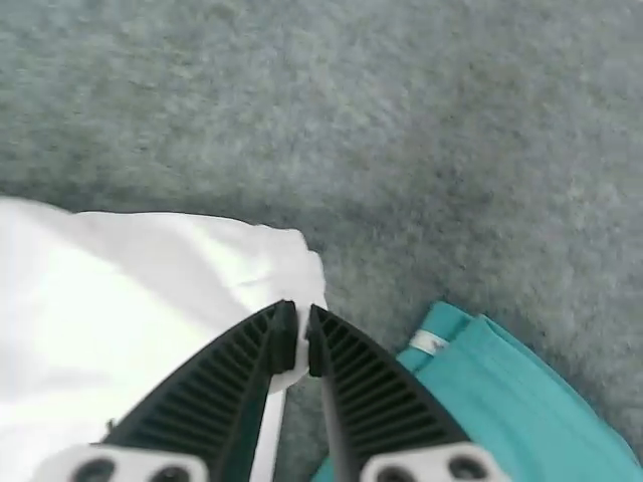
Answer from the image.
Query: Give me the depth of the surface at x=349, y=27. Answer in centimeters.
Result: 23.5 cm
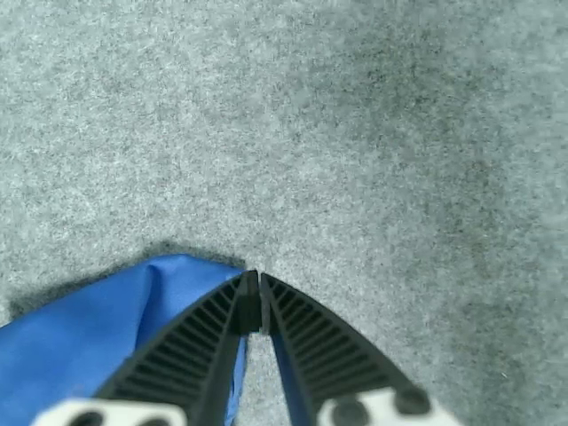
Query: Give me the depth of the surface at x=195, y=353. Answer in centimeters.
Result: 9.6 cm
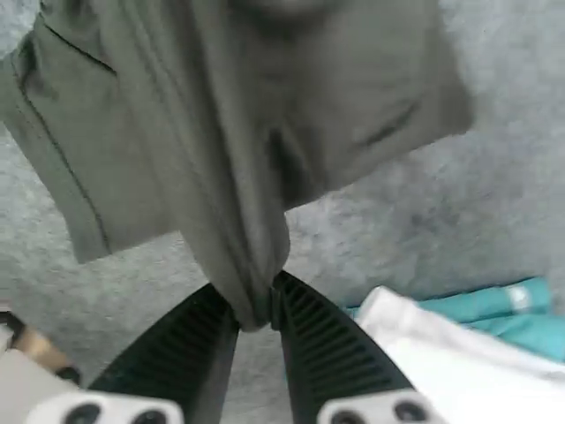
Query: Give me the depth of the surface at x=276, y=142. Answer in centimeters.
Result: 21.3 cm
